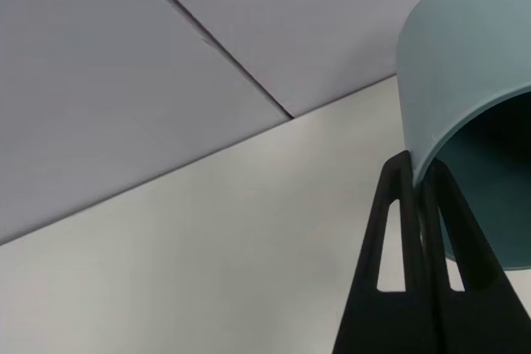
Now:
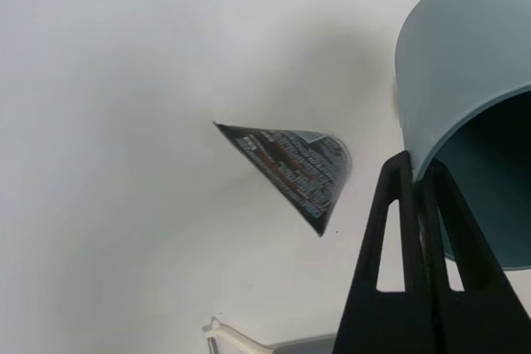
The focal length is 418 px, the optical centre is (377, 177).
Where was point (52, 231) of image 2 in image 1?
out of view
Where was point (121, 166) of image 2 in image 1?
out of view
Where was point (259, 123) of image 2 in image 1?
out of view
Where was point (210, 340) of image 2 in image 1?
out of view
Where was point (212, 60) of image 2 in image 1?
out of view
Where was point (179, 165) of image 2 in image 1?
out of view
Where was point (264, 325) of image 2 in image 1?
out of view
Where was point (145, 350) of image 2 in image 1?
out of view
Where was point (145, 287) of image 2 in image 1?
out of view
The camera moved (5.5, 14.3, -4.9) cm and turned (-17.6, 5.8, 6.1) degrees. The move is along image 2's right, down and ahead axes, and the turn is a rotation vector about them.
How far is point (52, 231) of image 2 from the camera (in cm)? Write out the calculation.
Same point in image 1: out of view, so can't triangulate
Estimated depth ≈ 35.8 cm
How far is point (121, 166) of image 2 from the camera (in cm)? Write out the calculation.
Same point in image 1: out of view, so can't triangulate
Estimated depth ≈ 34.9 cm
